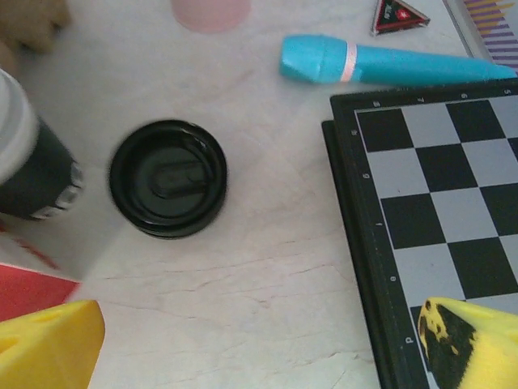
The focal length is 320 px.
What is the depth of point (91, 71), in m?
0.338
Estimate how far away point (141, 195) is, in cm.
25.2
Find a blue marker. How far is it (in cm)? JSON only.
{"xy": [388, 63], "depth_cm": 30.0}
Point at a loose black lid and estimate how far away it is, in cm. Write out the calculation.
Position in the image: (168, 178)
Edges: (108, 179), (226, 179)
Size in pixels = 226 - 108 = 118 px
True size ≈ 9.0 cm
Distance = focal length × true size / size in pixels = 320 × 9.0 / 118 = 24.4 cm
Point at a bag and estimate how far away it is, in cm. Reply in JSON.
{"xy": [28, 292], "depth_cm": 20.8}
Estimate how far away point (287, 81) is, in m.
0.332
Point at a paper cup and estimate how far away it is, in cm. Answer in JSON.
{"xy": [28, 157], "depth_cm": 20.4}
